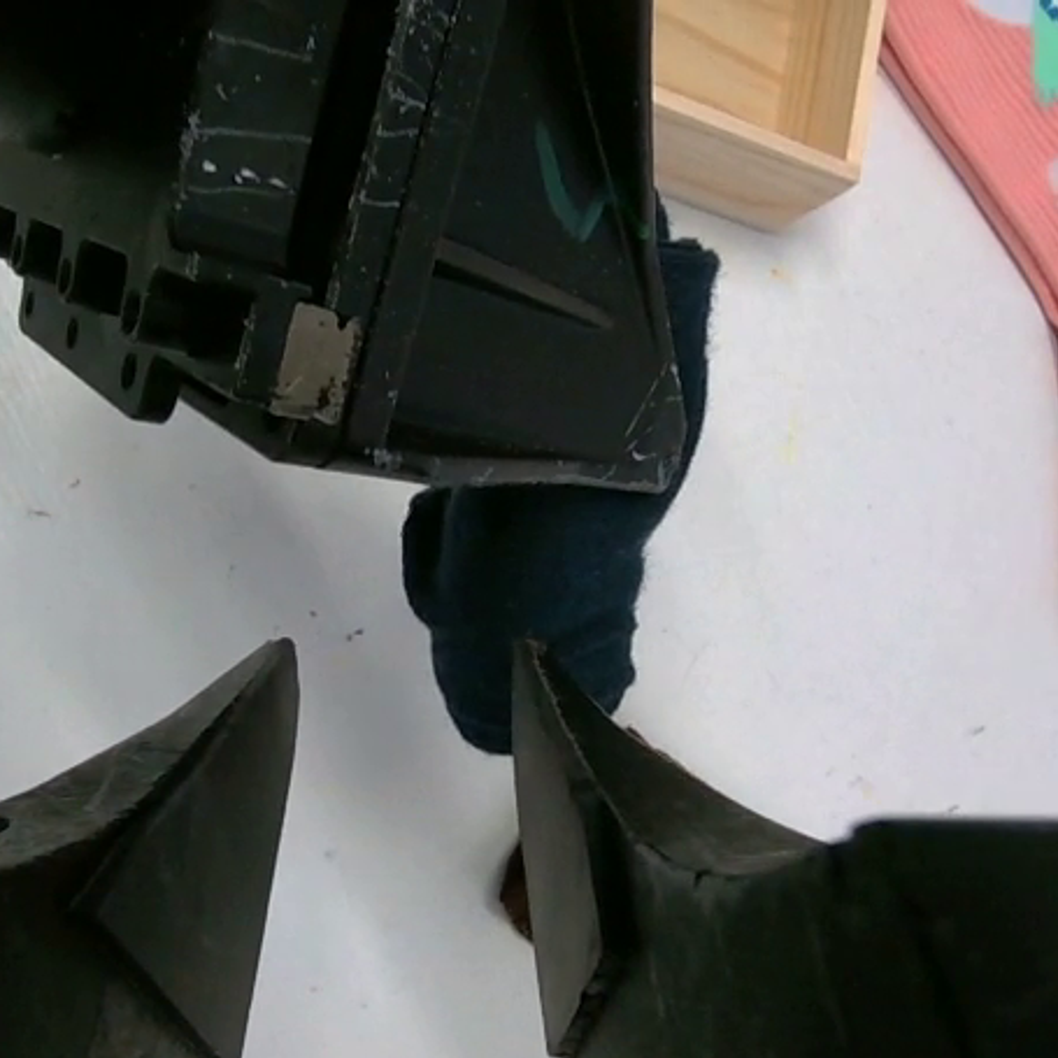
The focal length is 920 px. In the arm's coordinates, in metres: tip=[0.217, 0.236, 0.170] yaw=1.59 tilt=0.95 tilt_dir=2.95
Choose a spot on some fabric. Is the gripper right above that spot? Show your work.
Fabric: pixel (1003, 80)
Spot straight below the gripper: (288, 630)
Offset right in the picture ≈ 0.301 m
Offset up in the picture ≈ 0.232 m
Picture right, in the arm's axes = (cos(yaw), sin(yaw)) = (cos(1.59), sin(1.59)) = (-0.019, 1.000)
Picture up, in the arm's axes = (-sin(yaw), cos(yaw)) = (-1.000, -0.019)
Move = offset right × picture right + offset up × picture up = 0.301 × (-0.019, 1.000) + 0.232 × (-1.000, -0.019) = (-0.238, 0.297) m
Target = tip + move = (0.217, 0.236) + (-0.238, 0.297) = (-0.021, 0.533) m
Distance to move = √((-0.238)² + 0.297²) = 0.381 m
Lined up (within 0.02 m)? 0.381 ≥ 0.02, so no
